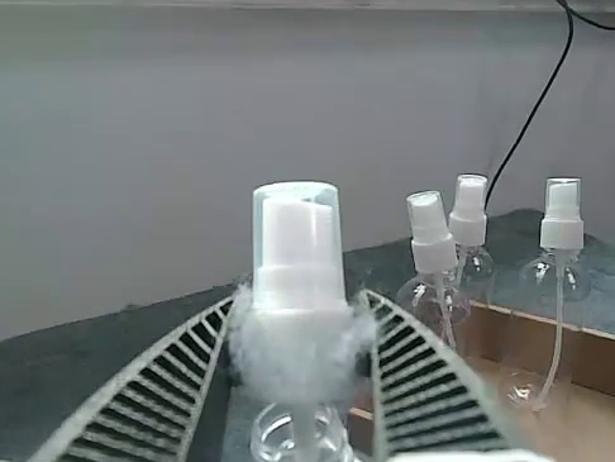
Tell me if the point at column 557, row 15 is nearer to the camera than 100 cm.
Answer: Yes
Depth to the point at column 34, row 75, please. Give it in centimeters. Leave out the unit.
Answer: 36.9
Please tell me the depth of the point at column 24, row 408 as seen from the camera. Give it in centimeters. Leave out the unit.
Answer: 36.8
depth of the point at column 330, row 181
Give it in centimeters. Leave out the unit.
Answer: 55.3
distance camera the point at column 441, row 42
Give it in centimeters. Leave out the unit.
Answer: 57.1
